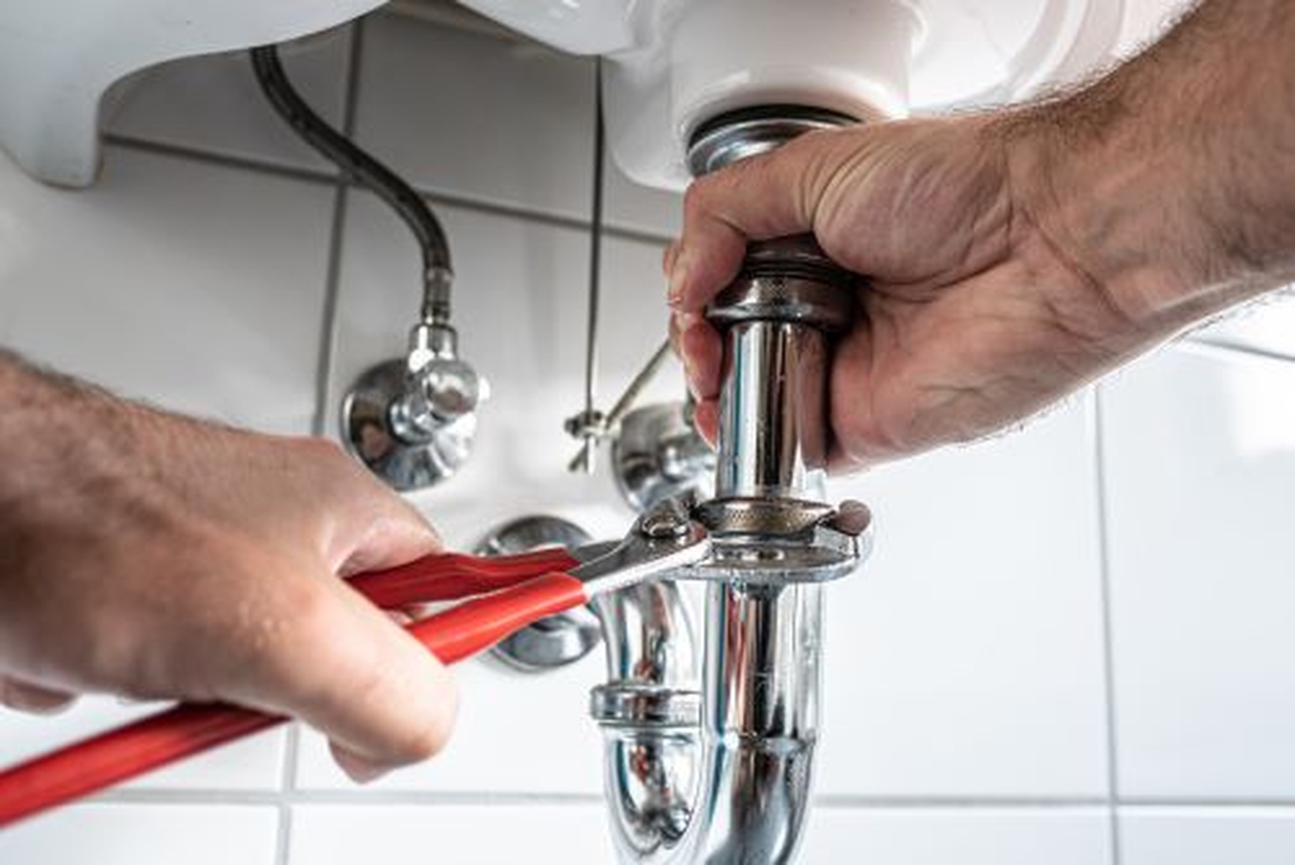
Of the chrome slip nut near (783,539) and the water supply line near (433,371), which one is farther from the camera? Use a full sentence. Depth comparison of the water supply line near (433,371) and the chrome slip nut near (783,539): the farther is the water supply line.
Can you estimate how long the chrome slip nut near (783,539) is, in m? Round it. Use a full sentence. At full length, the chrome slip nut near (783,539) measures close to 0.05m.
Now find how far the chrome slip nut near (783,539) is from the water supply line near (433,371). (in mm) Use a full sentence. Taking depth into account, the water supply line near (433,371) and the chrome slip nut near (783,539) are 163mm apart.
